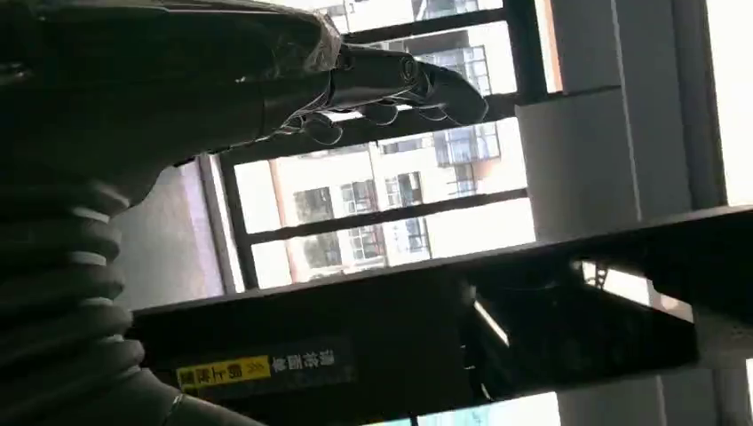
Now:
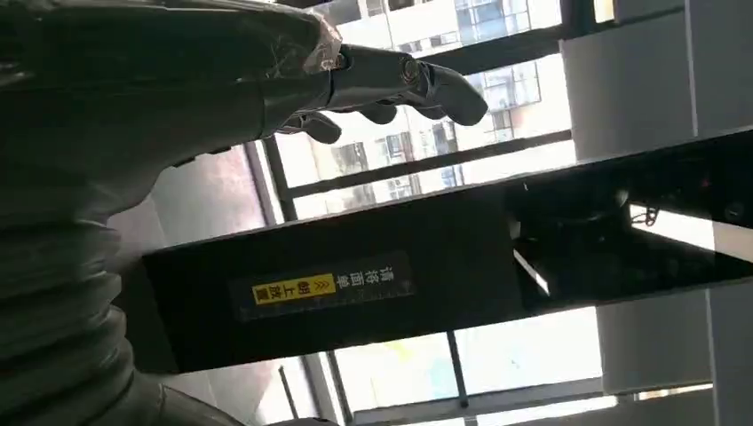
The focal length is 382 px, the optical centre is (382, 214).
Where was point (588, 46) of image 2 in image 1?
[541, 112]
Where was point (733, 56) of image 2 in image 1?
[665, 130]
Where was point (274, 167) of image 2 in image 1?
[233, 210]
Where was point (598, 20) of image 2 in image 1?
[549, 91]
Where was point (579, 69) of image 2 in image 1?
[533, 133]
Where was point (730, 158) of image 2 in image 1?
[664, 249]
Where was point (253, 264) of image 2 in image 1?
[181, 343]
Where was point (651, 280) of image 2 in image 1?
[596, 368]
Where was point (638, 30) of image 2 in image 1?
[585, 101]
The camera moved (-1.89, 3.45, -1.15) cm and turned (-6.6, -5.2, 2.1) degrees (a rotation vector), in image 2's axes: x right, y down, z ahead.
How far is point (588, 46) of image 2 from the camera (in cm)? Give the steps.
In image 1: (541, 112)
Lens distortion: small
With the camera's turn undone = (541, 112) rotated by (6.6, 5.2, -2.1) degrees = (586, 50)
Disparity in y = 50 − 46 = 4 px, too small to triangulate
Depth by eye ≈ 184.6 cm
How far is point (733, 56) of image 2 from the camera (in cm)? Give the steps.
In image 1: (665, 130)
Lens distortion: small
With the camera's turn undone = (665, 130) rotated by (6.6, 5.2, -2.1) degrees = (730, 61)
Disparity in y = 61 − 56 = 5 px, too small to triangulate
Depth by eye ≈ 170.3 cm
